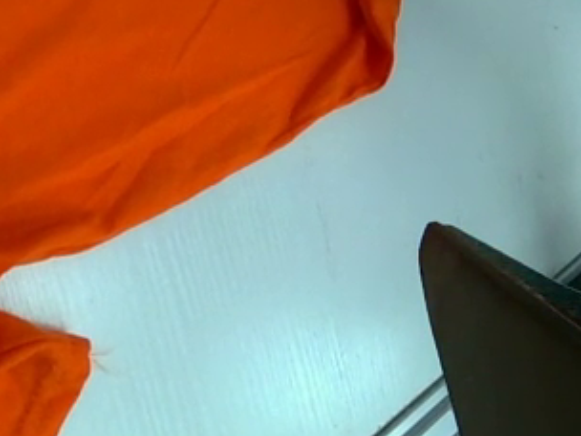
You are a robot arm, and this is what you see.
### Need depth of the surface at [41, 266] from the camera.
About 286 millimeters.

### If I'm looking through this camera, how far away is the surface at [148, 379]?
About 329 millimeters.

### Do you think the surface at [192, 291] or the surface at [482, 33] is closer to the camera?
The surface at [192, 291].

